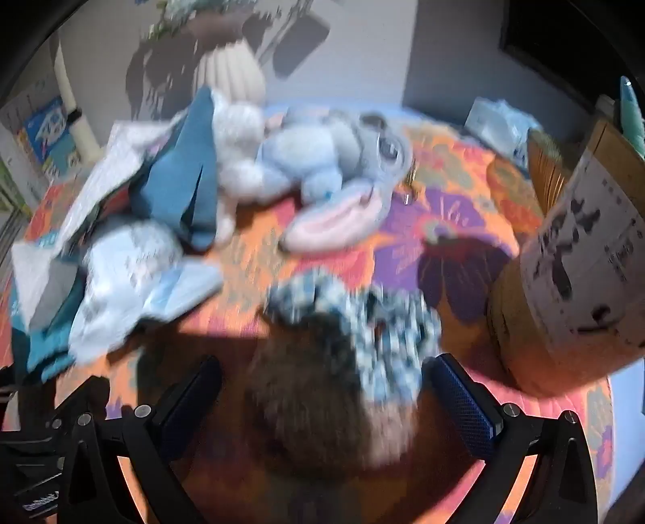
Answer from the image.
- proximity winner the surface at (216, 425) vs the surface at (346, 119): The surface at (216, 425).
- the surface at (421, 430) range from camera: 0.092 m.
- the surface at (508, 160) vs the surface at (284, 452) nearer camera: The surface at (284, 452).
- distance camera to the surface at (440, 473): 0.080 m.
- measured distance the surface at (216, 425) to the surface at (508, 160): 0.347 m.
- the surface at (148, 391) camera distance: 0.100 m.
